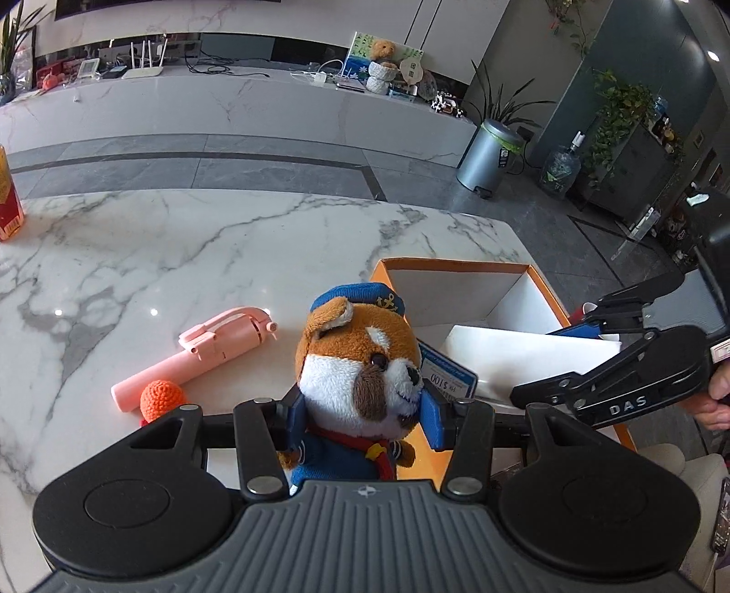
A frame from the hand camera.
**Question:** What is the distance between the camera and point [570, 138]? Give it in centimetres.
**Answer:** 201.3 cm

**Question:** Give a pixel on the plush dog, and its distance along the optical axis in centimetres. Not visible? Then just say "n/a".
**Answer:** [361, 365], 12.5 cm

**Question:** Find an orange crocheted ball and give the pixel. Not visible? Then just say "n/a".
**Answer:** [161, 400]

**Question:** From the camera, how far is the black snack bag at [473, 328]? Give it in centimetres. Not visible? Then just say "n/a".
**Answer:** n/a

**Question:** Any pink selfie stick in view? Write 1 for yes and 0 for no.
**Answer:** 1

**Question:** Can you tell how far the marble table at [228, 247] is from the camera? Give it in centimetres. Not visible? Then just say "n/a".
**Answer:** 41.4 cm

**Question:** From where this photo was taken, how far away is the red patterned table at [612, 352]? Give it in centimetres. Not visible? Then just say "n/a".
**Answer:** n/a

